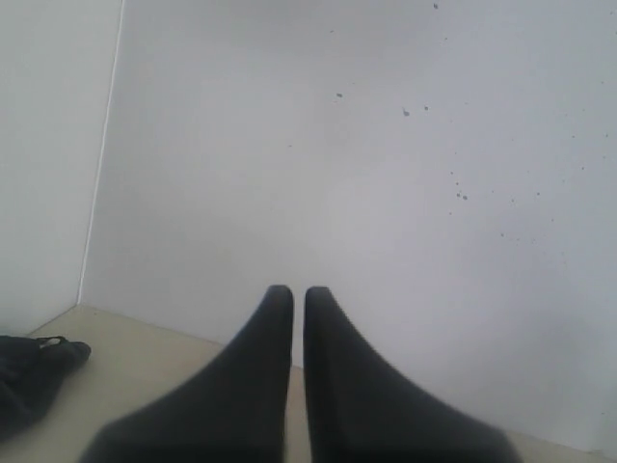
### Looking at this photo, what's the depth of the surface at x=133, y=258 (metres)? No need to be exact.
That's 0.77 metres.

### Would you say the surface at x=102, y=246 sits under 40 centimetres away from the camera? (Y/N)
N

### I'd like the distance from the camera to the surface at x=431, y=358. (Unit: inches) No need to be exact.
Around 28 inches.

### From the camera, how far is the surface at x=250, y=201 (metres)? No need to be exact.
Approximately 0.71 metres.

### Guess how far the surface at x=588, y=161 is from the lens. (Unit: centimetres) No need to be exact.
It's 61 centimetres away.

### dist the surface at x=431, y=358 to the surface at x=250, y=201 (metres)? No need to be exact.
My estimate is 0.35 metres.

